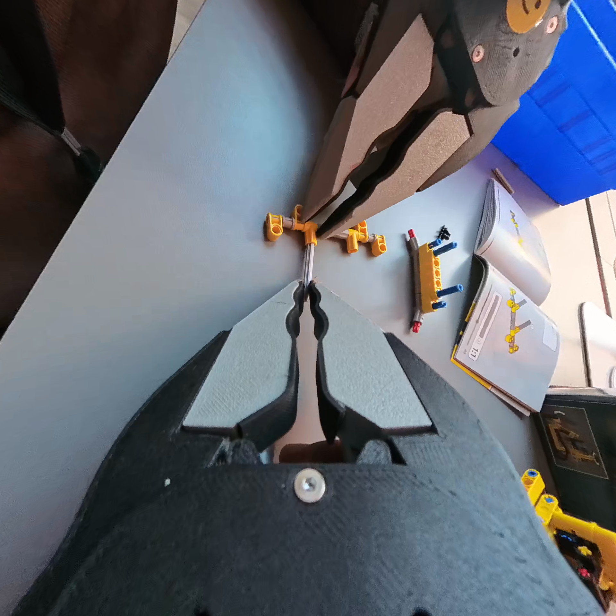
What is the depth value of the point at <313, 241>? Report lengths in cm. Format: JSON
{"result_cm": 16.1}
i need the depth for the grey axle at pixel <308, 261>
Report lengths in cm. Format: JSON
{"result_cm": 15.8}
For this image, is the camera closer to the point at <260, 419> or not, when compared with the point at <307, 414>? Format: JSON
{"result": true}
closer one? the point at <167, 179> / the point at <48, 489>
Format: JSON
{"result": "point at <48, 489>"}
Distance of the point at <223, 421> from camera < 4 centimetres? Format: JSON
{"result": false}
